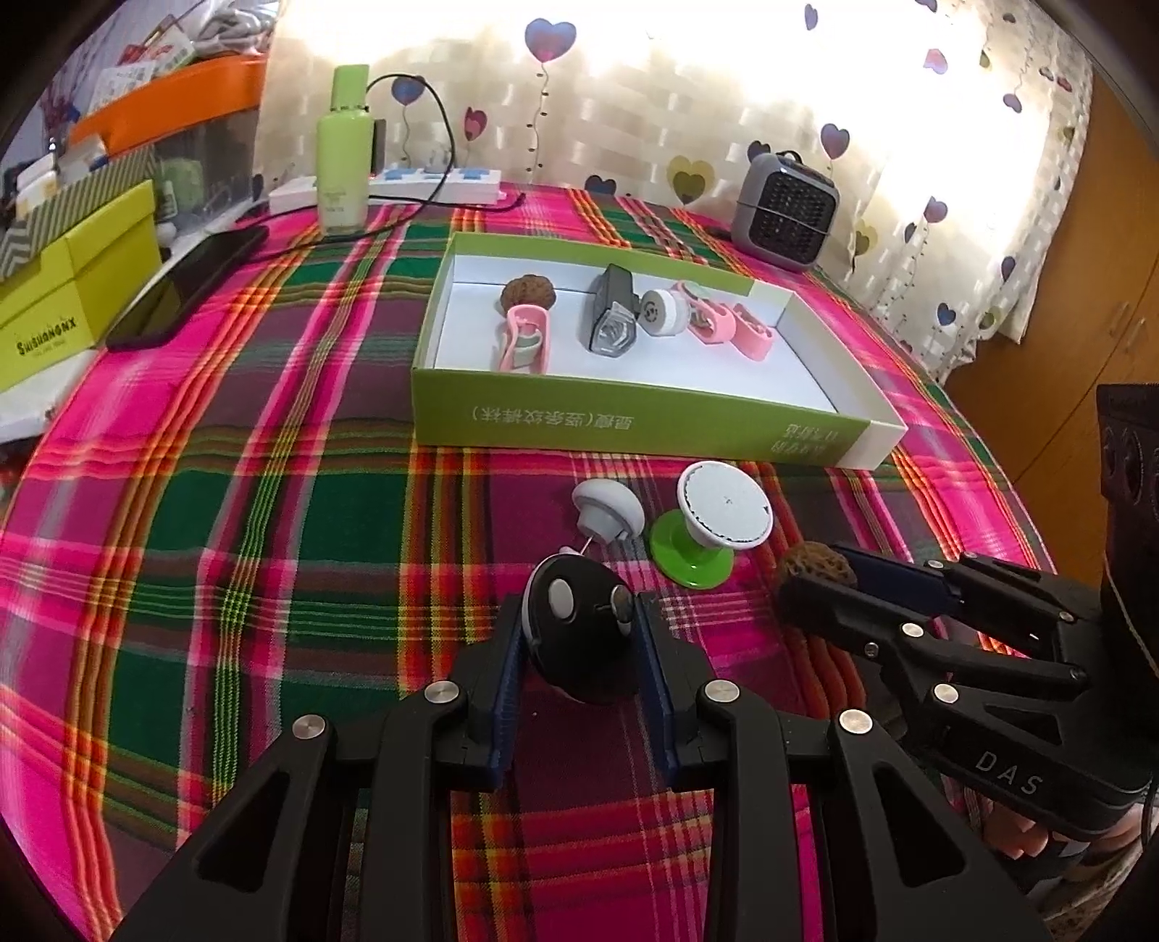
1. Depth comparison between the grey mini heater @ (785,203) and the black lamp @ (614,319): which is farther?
The grey mini heater is deeper.
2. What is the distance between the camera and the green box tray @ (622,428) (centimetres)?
I'd say 16.8 cm.
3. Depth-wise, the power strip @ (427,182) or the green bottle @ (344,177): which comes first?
That's the green bottle.
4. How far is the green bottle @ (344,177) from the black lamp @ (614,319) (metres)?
About 0.266 m apart.
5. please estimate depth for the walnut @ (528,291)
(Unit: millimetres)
Around 215 mm.
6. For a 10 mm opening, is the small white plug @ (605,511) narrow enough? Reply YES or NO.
NO
